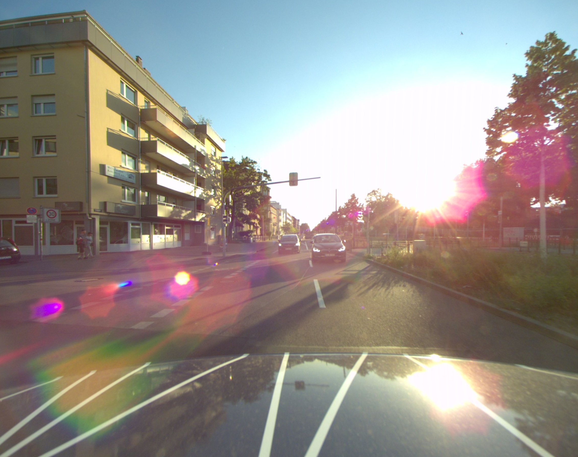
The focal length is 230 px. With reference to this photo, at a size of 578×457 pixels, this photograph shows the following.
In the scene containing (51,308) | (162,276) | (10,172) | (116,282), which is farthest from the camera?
(10,172)

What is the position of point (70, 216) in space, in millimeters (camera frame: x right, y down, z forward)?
(-14901, -806, 15658)

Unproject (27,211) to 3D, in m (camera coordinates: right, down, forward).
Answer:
(-14.93, -0.92, 13.10)

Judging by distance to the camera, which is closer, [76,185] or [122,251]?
[76,185]

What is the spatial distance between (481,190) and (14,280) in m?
77.8

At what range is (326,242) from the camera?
15.8 meters

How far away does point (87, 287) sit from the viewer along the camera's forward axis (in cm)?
750

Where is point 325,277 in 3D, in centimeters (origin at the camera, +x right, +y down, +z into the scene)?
(141, 188, 889)

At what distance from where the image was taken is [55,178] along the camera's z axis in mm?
15794

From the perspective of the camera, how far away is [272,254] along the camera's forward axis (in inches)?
793

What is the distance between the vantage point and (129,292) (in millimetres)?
6776

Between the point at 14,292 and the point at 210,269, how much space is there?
6.42 m

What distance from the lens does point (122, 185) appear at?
59.8 feet

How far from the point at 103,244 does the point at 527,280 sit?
25319 millimetres

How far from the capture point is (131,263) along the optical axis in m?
13.7

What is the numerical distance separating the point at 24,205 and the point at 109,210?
5306 mm

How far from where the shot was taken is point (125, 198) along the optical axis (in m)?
18.5

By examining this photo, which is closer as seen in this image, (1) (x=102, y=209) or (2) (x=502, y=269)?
(2) (x=502, y=269)

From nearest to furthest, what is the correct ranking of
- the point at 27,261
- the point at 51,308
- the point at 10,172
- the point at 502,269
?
the point at 51,308 < the point at 502,269 < the point at 27,261 < the point at 10,172

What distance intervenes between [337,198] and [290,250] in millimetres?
27012

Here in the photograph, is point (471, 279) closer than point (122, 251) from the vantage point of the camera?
Yes

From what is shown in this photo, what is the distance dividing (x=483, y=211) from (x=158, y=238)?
34854 mm

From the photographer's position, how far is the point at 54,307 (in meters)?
5.47
